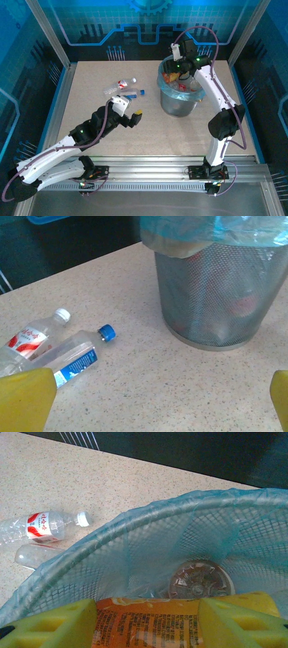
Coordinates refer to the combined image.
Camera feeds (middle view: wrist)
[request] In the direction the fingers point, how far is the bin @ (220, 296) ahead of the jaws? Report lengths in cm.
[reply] Approximately 21 centimeters.
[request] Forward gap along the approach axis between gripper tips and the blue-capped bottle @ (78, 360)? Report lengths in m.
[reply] 0.21 meters or so.
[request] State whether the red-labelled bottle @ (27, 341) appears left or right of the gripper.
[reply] Hmm, left.
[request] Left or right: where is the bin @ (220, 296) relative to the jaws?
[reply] Going by the photo, right.
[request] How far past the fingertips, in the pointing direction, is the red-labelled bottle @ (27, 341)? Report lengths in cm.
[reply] 23 centimeters along the approach axis.
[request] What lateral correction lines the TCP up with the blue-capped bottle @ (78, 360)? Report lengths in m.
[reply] Approximately 0.14 meters left.
